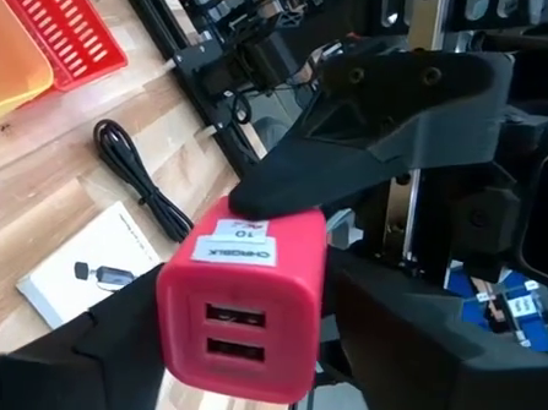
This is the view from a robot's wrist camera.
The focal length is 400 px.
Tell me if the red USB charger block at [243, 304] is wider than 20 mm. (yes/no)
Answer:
yes
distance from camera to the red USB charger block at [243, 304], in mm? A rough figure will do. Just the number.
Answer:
77
